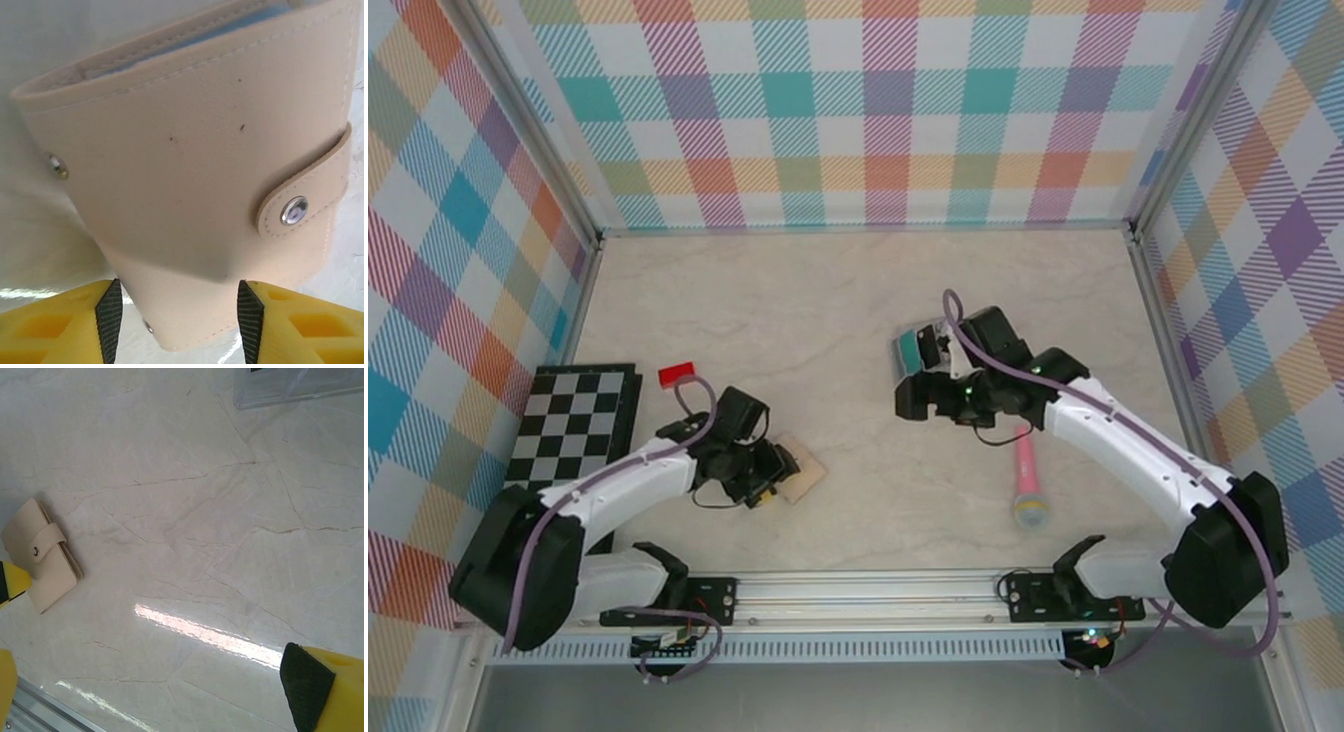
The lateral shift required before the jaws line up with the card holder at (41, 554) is 0.108m left.
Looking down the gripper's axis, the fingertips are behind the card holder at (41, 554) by 0.202m.
